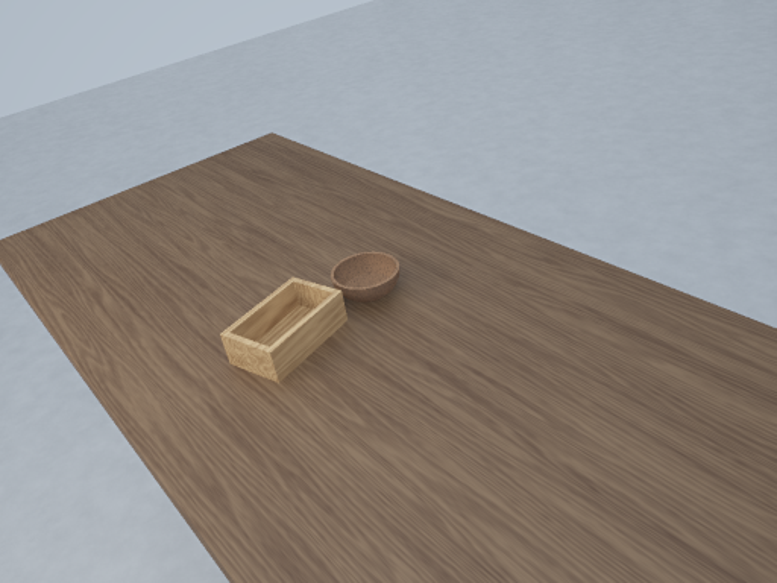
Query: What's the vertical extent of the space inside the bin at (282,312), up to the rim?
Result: 3 cm
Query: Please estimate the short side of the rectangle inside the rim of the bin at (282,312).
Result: 6 cm
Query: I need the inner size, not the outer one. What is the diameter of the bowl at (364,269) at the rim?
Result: 7 cm
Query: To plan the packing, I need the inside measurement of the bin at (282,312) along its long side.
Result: 10 cm
